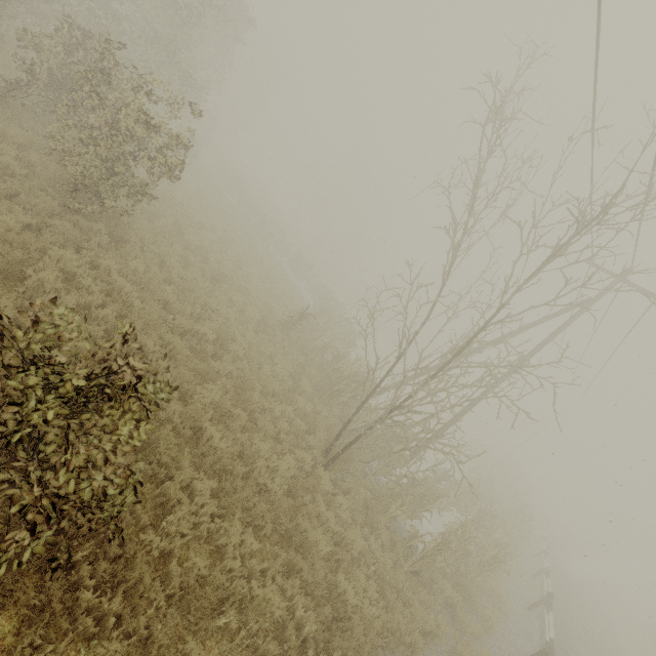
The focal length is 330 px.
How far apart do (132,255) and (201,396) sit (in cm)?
466

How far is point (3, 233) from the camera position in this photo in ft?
19.6

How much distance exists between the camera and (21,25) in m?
16.3

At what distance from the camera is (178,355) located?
746 cm

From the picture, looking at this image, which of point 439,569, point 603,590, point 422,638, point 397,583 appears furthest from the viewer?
point 603,590

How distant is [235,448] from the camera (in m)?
6.57

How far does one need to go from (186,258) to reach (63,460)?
1075 centimetres

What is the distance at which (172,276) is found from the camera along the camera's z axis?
10.4 m

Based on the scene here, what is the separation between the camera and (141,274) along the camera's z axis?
8.84 m

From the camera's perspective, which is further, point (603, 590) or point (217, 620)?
point (603, 590)

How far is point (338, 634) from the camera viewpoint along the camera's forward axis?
5484 mm

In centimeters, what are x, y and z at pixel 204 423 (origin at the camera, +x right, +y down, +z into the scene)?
(-257, 200, 684)

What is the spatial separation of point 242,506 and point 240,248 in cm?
1494

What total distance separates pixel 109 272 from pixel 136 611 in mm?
7400

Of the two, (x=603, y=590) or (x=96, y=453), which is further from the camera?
(x=603, y=590)

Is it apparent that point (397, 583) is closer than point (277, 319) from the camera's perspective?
Yes

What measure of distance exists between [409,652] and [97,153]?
527 inches

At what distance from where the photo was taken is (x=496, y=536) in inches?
561

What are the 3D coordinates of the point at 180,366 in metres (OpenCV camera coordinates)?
(-3.42, 0.89, 7.64)

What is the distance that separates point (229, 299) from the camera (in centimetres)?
1207

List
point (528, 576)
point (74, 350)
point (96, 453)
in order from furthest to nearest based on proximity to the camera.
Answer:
1. point (528, 576)
2. point (74, 350)
3. point (96, 453)

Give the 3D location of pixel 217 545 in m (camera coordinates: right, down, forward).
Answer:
(-1.83, 3.61, 5.44)
